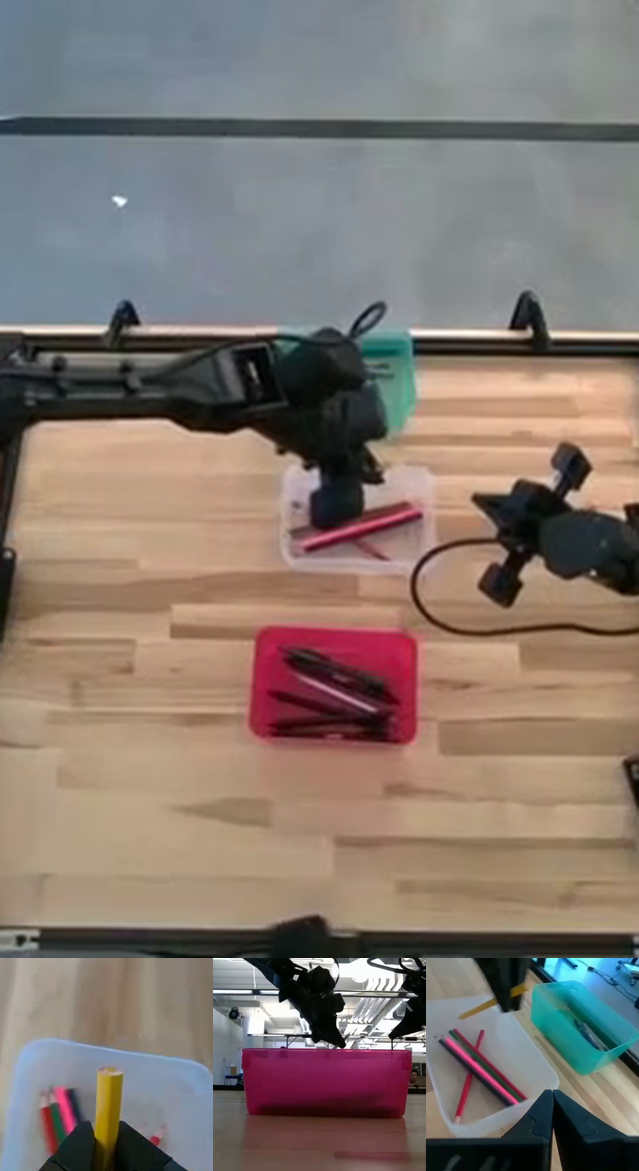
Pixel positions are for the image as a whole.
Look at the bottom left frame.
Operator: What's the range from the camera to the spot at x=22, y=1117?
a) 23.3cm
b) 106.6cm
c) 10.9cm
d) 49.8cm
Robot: a) 23.3cm
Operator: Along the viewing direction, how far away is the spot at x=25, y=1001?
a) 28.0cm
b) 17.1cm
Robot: a) 28.0cm
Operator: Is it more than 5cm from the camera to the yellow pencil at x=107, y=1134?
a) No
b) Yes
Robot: b) Yes
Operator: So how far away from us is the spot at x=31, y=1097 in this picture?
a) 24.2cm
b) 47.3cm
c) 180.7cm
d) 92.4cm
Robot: a) 24.2cm
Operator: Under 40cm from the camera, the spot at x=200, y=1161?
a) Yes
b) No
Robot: a) Yes
